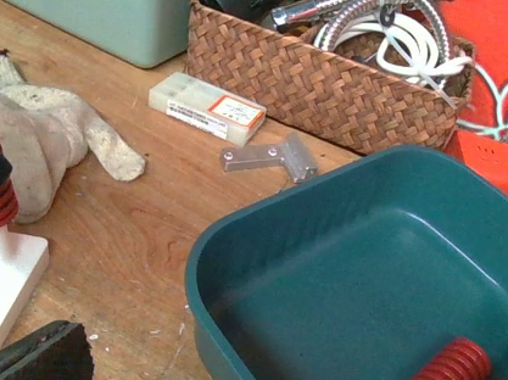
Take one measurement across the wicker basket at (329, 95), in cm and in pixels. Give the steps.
Actual span ≈ 24.9 cm
Edge pixels: (189, 41), (455, 122)
Apparent span = √((455 − 189)² + (122 − 41)²) = 278 px
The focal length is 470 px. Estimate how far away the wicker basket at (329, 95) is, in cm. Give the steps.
Depth = focal length × actual span ÷ apparent span = 470 × 24.9 ÷ 278 = 42.1 cm
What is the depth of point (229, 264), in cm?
28.6
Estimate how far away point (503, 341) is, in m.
0.327
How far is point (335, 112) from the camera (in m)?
0.425
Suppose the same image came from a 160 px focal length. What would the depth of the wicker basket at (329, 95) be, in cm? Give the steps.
Depth = focal length × actual span ÷ apparent span = 160 × 24.9 ÷ 278 = 14.3 cm
